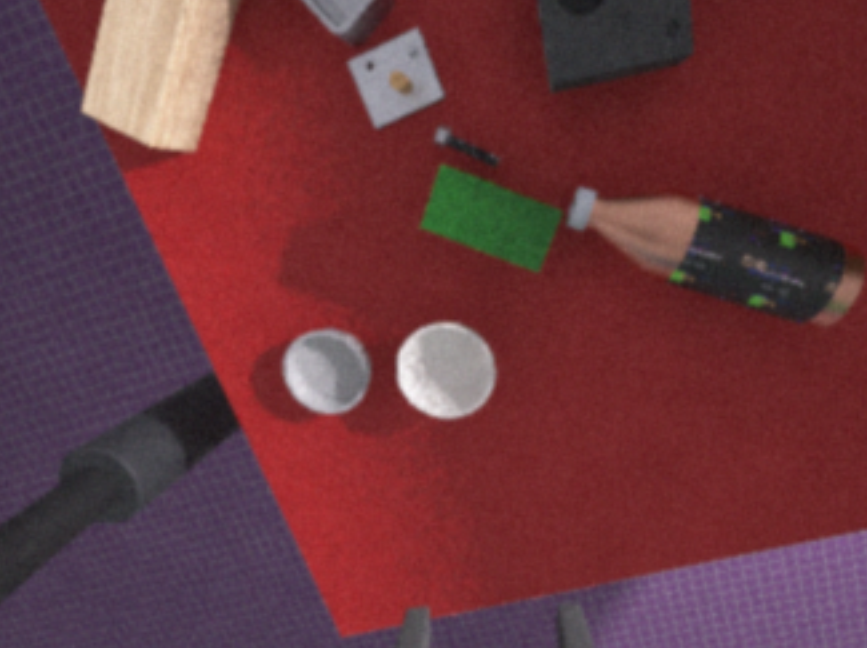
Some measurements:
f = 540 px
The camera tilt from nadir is 17°.
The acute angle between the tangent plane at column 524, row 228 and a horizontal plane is 0°.
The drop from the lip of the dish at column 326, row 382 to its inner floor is 2 centimeters.
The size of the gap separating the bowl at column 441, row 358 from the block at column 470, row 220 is 7 centimeters.
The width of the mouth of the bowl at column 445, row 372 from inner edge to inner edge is 8 centimeters.
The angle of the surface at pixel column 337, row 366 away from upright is 90°.
